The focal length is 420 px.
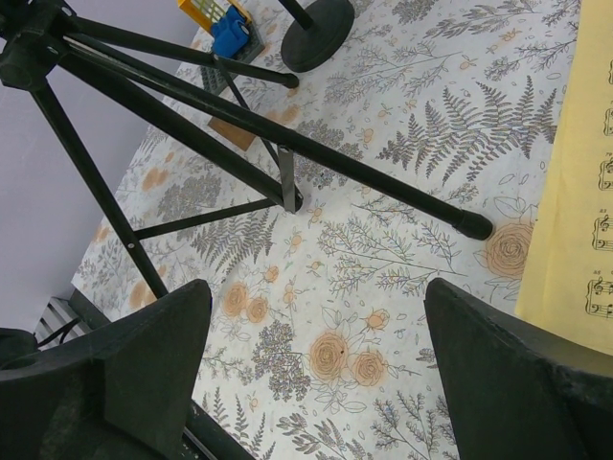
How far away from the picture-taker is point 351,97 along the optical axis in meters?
0.47

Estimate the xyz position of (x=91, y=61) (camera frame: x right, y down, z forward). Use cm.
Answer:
(-13.0, -10.2, 25.4)

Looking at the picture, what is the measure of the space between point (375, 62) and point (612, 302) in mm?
337

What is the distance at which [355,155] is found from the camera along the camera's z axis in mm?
424

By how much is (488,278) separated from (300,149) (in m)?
0.16

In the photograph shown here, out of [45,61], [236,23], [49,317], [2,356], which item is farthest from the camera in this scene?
[49,317]

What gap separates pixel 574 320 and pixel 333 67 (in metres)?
0.39

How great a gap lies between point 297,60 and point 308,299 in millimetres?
323

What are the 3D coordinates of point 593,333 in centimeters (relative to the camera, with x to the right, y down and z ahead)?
(17.0, 6.2, 23.7)

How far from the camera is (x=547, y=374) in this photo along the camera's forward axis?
0.07 metres

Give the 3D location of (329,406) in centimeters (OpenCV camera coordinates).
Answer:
(1.9, 14.3, 33.4)

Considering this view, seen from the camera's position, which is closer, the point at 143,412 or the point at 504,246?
the point at 143,412

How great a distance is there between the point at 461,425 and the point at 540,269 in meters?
0.20

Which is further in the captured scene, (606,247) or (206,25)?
(206,25)

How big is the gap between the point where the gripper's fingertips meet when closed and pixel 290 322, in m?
0.26

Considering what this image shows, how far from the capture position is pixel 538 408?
70 mm

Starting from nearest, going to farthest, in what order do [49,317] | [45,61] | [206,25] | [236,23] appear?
1. [45,61]
2. [236,23]
3. [206,25]
4. [49,317]

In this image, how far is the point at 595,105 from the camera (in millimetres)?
286

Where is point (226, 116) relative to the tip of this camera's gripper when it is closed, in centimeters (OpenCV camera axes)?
(-5.4, -9.2, 11.5)

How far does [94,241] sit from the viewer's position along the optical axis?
2.559 ft

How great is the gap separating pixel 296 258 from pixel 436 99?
0.20 metres

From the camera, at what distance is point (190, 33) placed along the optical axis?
899 mm

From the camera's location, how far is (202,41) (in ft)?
2.68

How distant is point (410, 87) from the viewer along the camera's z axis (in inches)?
16.20

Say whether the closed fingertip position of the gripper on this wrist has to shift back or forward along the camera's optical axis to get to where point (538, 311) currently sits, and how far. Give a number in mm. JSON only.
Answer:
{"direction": "forward", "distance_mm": 110}

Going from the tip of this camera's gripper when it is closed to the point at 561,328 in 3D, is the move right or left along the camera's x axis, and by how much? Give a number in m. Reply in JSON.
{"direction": "right", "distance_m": 0.153}

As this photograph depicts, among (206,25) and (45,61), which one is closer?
(45,61)
